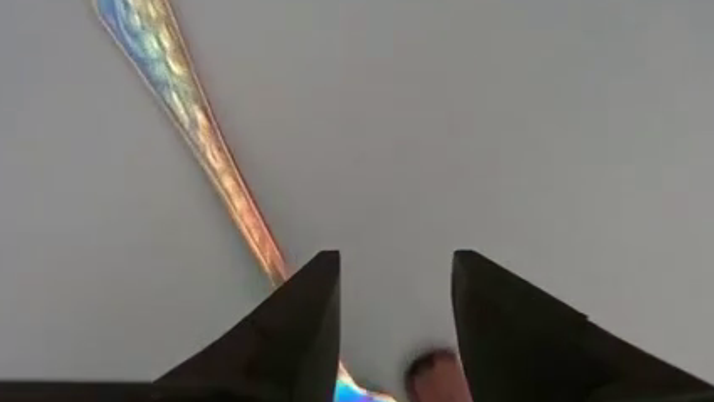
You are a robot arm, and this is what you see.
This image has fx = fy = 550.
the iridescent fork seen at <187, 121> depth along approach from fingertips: 2.1 inches.
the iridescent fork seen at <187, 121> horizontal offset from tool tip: 2.2 inches left.
